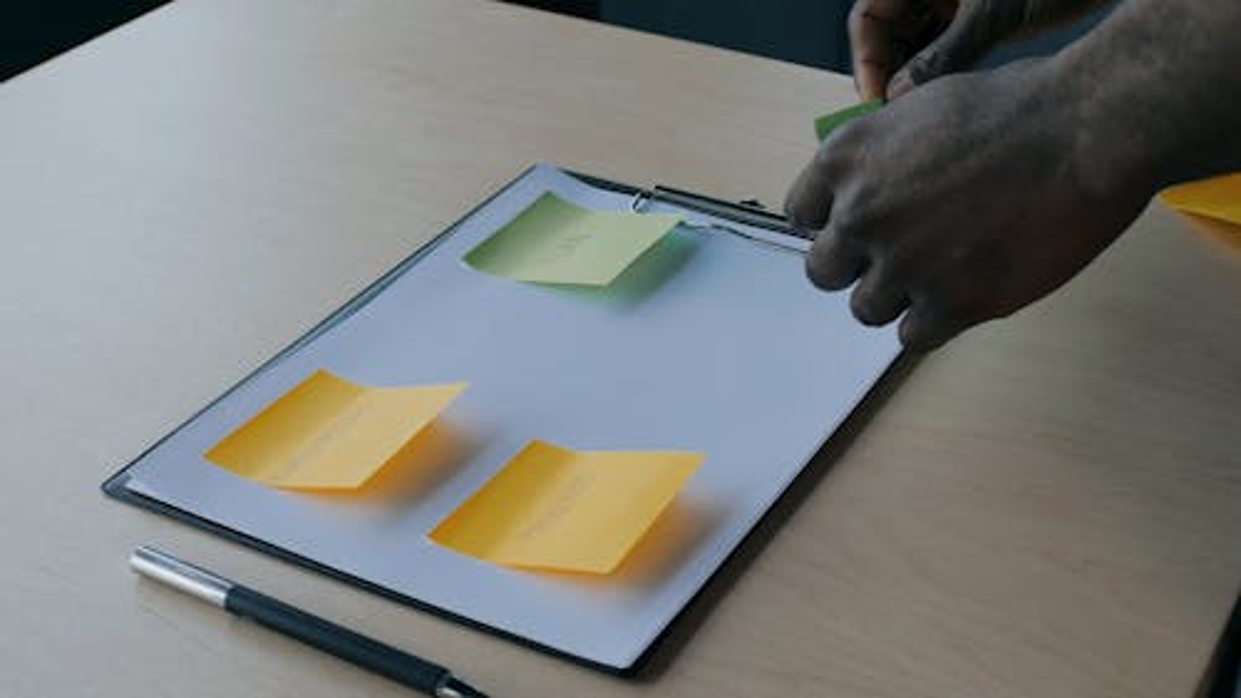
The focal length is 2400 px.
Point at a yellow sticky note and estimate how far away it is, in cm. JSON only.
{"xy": [567, 507], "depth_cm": 93.2}
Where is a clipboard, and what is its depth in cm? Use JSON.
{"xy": [639, 381], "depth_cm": 100.4}
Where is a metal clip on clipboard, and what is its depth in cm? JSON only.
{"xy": [721, 212], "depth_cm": 112.2}
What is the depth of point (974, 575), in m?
0.90
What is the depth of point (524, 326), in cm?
104.7
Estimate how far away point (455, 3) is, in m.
1.39
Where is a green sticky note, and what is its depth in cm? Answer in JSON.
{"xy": [569, 244], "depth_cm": 110.3}
